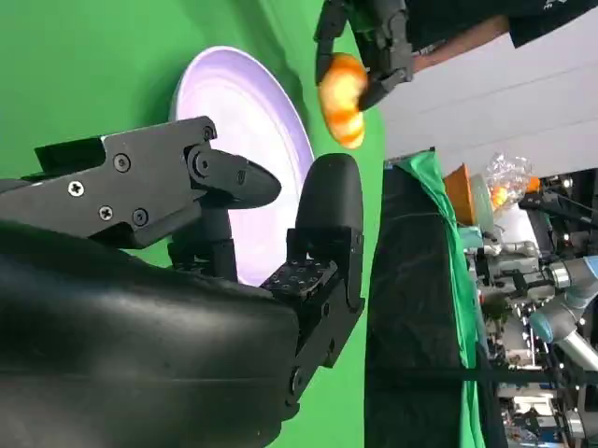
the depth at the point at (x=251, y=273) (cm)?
That's 26.7 cm.

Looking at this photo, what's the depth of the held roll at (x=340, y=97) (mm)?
364 mm.

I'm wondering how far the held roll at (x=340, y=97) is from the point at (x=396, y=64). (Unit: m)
They're about 0.060 m apart.

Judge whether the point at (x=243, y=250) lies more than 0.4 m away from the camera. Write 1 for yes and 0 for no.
0

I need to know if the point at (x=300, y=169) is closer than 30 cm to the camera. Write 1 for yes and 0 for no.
0

